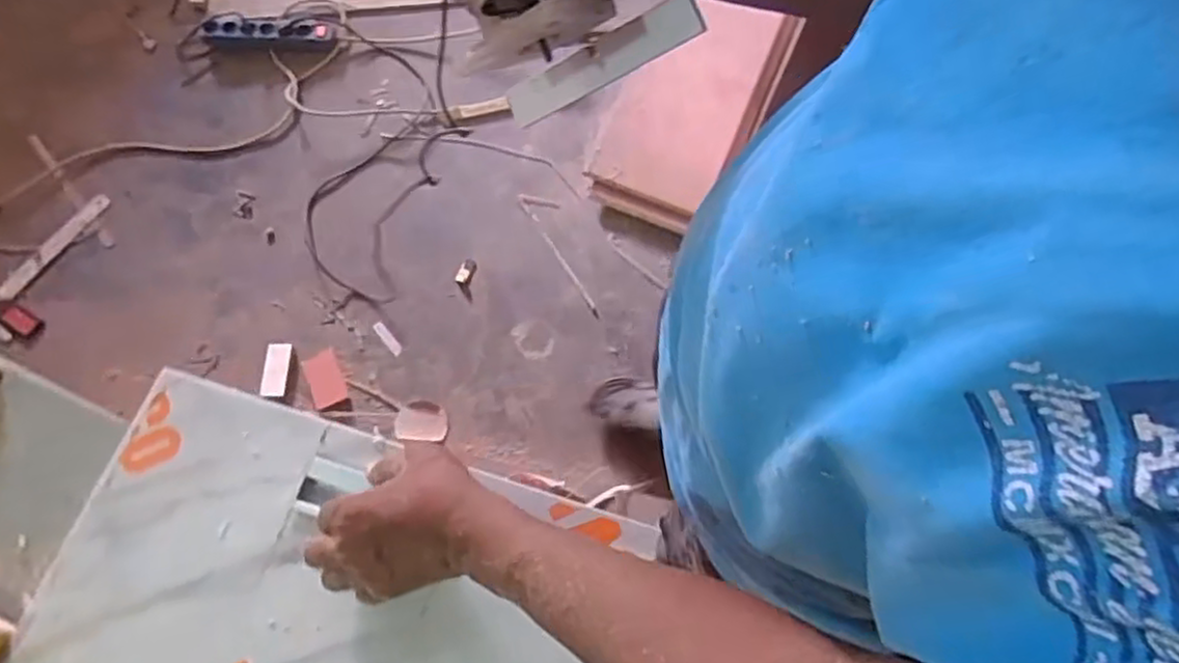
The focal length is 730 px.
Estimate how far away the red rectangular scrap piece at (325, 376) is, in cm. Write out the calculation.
Edges: (322, 349), (343, 409)
Real span ≈ 12.5 cm
Span in the image = √((343 - 322)² + (409 - 349)²) = 64 px
Distance from the camera = focal length × real span / span in the image = 730 × 12.5 / 64 = 142.6 cm
